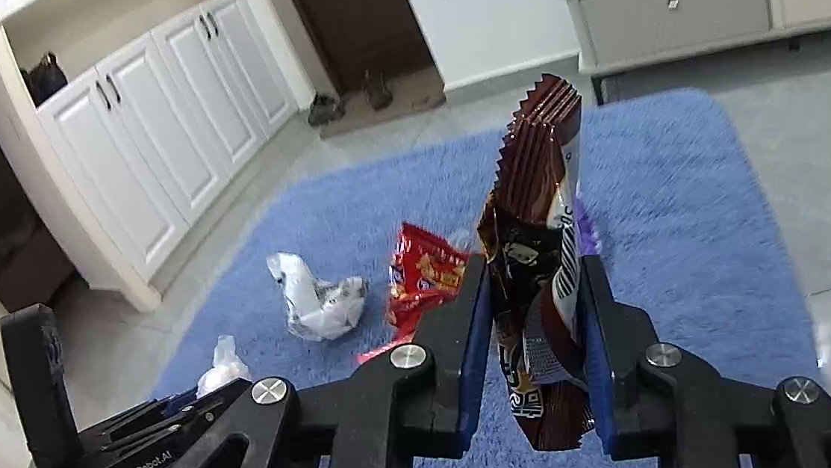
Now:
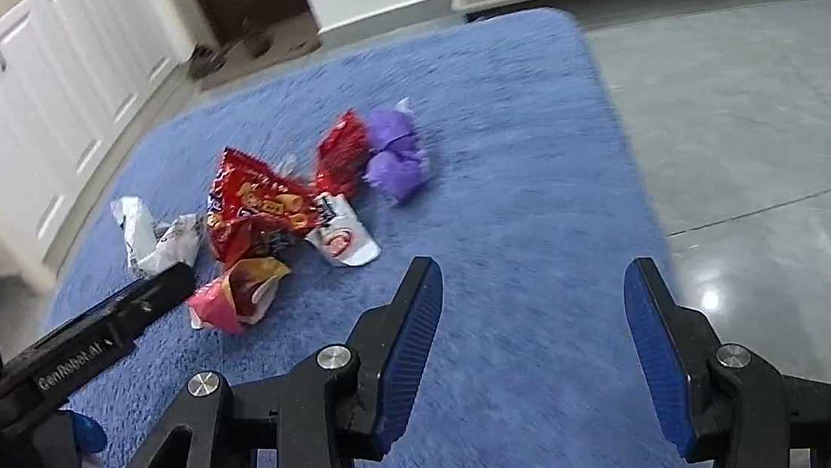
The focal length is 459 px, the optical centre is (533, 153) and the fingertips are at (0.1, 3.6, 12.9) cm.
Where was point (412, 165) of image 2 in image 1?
[589, 247]
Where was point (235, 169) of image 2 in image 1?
[414, 242]
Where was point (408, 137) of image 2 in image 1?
[584, 220]
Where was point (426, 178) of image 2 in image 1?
[601, 258]
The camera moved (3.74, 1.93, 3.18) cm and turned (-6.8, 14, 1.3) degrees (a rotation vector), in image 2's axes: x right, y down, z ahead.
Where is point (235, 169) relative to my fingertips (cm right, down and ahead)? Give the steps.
Match in image 1: (414, 242)
Lens distortion: too large to triangulate
Depth by eye ≈ 24.1 cm
Right of the camera ≈ -18.4 cm
Down from the camera ≈ 0.9 cm
Offset = (right, down, depth) − fingertips = (-18.4, 0.9, 24.1) − (0.1, 3.6, 12.9) = (-18.5, -2.7, 11.2) cm
Would closing now pinch that exact spot? no
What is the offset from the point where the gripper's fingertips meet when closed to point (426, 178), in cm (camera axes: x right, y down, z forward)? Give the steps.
Match in image 1: (601, 258)
Lens distortion: small
Without the rotation = (601, 258) rotated by (6.8, -14, -1.3) degrees = (490, 201)
Disparity in x = 490 − 426 = 64 px
Pixels from centre = 490 − 533 = -43 px
Depth = (focal length × move right − pixels from centre × move ahead) ÷ disparity = (459 × 3.74 − (-43) × 3.18) ÷ 64 = (1716.66 − (-136.74)) ÷ 64 = 1853.4 ÷ 64 = 29.0 cm
Right of the camera = (x − centre x) × depth ÷ focal length = (426 − 533) × 29.0 ÷ 459 = -6.8 cm
Down from the camera = (y − centre y) × depth ÷ focal length = (178 − 153) × 29.0 ÷ 459 = 1.6 cm
Offset = (right, down, depth) − fingertips = (-6.8, 1.6, 29.0) − (0.1, 3.6, 12.9) = (-6.9, -2.0, 16.1) cm
Would closing now pinch that exact spot? no
